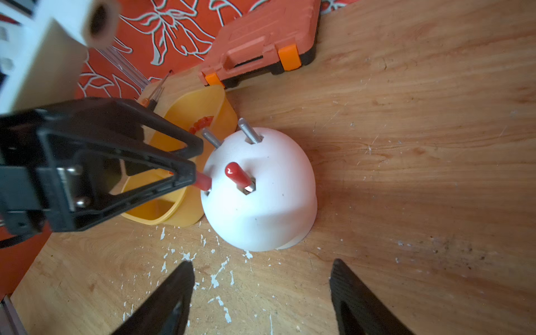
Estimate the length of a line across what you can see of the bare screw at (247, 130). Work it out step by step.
Real span: about 2.5 cm
Edge pixels: (238, 120), (259, 142)
Apparent span = sqrt((259 - 238)^2 + (142 - 120)^2) = 30 px
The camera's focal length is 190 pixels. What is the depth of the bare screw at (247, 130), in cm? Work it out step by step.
Depth = focal length * real span / apparent span = 190 * 2.5 / 30 = 15.8 cm
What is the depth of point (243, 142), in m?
0.164
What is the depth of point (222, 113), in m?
0.320
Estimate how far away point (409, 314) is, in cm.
15.3
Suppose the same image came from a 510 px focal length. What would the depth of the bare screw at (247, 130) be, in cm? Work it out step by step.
Depth = focal length * real span / apparent span = 510 * 2.5 / 30 = 42.5 cm
